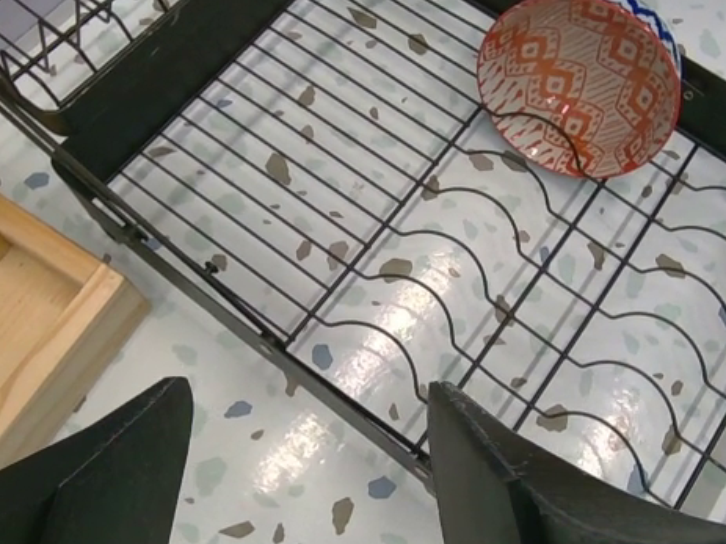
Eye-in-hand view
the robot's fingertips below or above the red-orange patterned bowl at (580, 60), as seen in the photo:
below
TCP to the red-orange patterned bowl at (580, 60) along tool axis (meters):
0.245
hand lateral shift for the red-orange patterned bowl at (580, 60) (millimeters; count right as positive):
144
